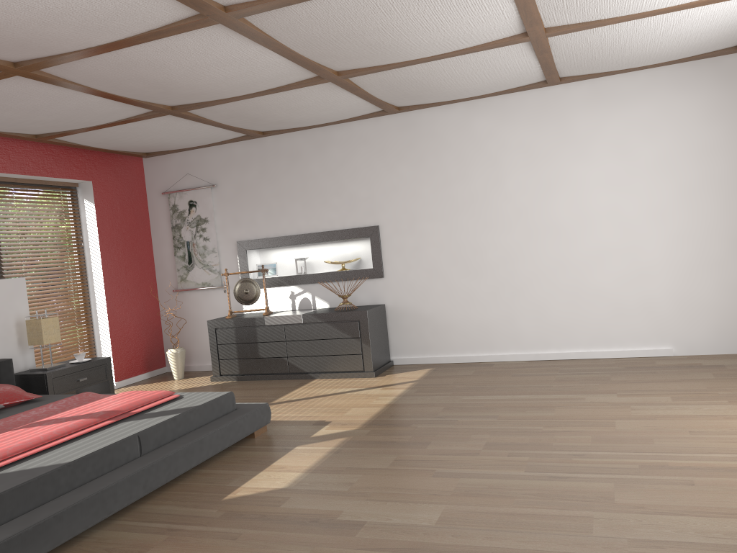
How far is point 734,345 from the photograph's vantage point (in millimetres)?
5216

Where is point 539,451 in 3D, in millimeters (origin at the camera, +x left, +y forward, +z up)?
(-895, 3341, -917)

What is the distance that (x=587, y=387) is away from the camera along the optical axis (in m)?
4.59

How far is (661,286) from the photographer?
17.6ft

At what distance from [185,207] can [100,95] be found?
8.76 feet

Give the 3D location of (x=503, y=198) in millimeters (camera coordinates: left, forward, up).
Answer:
(-1221, 5775, 707)

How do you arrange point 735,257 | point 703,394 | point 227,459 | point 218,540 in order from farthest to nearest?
point 735,257 > point 703,394 > point 227,459 > point 218,540

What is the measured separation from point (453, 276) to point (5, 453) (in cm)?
398

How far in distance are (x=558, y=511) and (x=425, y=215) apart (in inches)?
148

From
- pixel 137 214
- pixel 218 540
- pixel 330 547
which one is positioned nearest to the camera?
pixel 330 547

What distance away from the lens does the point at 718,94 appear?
5127 millimetres

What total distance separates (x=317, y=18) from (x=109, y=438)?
2.41 m

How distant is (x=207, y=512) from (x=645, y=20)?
3.72 meters

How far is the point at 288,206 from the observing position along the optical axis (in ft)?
21.4

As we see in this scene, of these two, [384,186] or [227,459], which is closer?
[227,459]

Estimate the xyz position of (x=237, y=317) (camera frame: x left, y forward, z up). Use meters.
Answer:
(1.29, 6.28, -0.41)

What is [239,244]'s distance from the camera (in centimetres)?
675

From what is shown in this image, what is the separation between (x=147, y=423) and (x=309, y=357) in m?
2.51

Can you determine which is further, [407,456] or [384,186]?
[384,186]

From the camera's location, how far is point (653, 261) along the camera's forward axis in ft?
17.7

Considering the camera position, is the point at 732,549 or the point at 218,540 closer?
the point at 732,549

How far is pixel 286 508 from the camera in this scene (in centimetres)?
292

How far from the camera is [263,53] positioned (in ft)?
12.4
